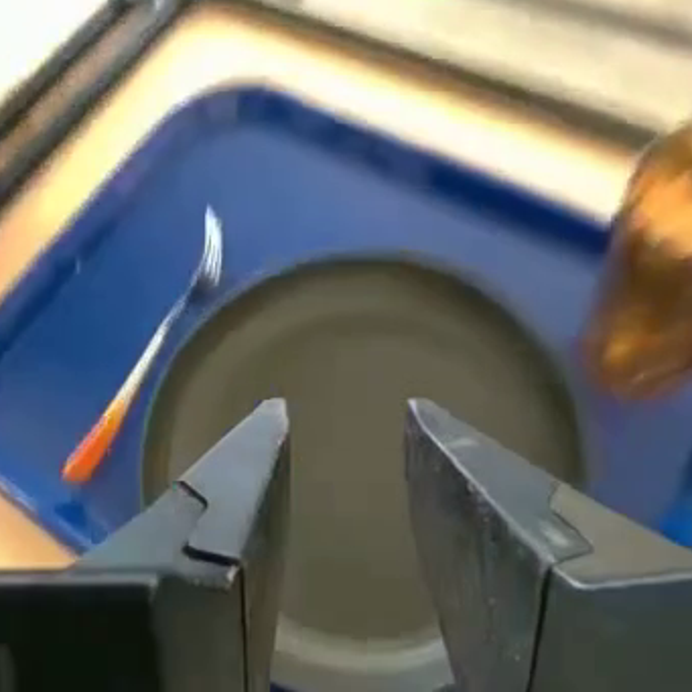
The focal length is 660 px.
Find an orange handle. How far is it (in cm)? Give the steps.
Pixel: (84, 461)
Endpoints: (70, 482), (129, 393)
Size in pixels = √((129 - 70)² + (482 - 393)²) = 107 px
Physical size ≈ 7.0 cm
Distance = focal length × physical size / size in pixels = 660 × 7.0 / 107 = 43.2 cm
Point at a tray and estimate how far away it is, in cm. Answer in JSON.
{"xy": [323, 191], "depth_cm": 51.4}
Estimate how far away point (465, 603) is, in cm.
8.0
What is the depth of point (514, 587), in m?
0.07
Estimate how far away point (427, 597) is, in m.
0.35
